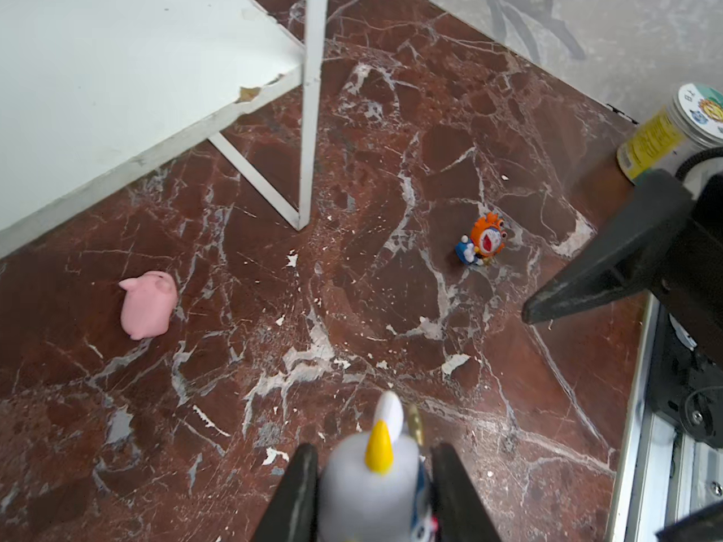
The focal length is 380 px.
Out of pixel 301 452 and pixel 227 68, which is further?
pixel 227 68

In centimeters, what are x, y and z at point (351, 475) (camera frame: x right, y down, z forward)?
(-0.2, 4.1, 8.5)

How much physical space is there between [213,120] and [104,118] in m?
0.042

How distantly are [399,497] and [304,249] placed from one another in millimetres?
265

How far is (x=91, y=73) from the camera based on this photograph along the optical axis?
16.7 cm

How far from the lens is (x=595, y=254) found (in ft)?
0.516

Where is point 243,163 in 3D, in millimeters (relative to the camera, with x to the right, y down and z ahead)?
(-109, -94, 354)

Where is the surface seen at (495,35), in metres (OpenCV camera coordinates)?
(0.208, -0.341, 0.559)

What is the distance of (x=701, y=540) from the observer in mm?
116

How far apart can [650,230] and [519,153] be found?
0.299 metres

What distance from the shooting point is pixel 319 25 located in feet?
0.581

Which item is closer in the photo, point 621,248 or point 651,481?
point 621,248

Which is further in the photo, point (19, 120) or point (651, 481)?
point (651, 481)

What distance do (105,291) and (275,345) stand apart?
0.432ft

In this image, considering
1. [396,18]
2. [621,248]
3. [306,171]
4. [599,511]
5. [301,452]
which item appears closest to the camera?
[301,452]

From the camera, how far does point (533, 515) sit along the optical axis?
285mm

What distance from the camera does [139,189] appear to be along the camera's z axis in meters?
0.330

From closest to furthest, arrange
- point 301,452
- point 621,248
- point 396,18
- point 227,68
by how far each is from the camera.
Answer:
1. point 301,452
2. point 621,248
3. point 227,68
4. point 396,18

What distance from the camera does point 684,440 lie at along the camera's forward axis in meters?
0.324

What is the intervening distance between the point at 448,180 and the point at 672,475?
12.10 inches

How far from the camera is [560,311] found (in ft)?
0.578

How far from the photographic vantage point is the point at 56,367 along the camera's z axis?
0.273m

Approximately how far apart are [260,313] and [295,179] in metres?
0.125
